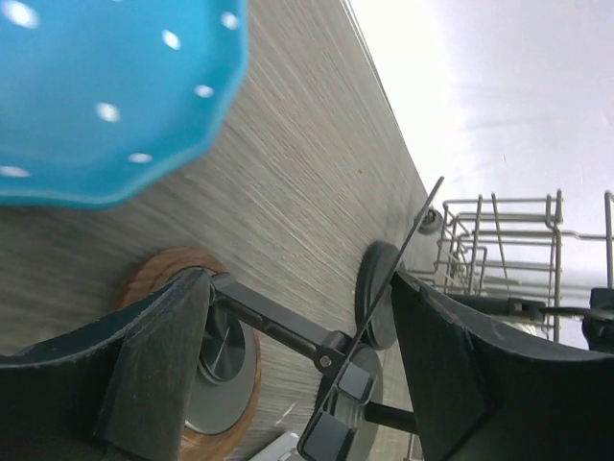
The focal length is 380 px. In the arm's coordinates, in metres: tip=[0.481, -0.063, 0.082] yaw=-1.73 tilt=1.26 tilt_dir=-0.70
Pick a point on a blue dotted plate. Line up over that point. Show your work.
Blue dotted plate: at (118, 88)
Where the gripper would land: (184, 275)
Offset right in the picture ≈ -0.045 m
Offset up in the picture ≈ 0.073 m
Picture right, in the arm's axes = (cos(yaw), sin(yaw)) = (cos(-1.73), sin(-1.73)) = (-0.159, -0.987)
Picture up, in the arm's axes = (-sin(yaw), cos(yaw)) = (0.987, -0.159)
Move = offset right × picture right + offset up × picture up = -0.045 × (-0.159, -0.987) + 0.073 × (0.987, -0.159) = (0.079, 0.033) m
New position = tip + move = (0.481, -0.063) + (0.079, 0.033) = (0.560, -0.030) m
Distance to move = √(0.079² + 0.033²) = 0.086 m
Lined up already (within 0.02 m)? 0.086 ≥ 0.02, so no
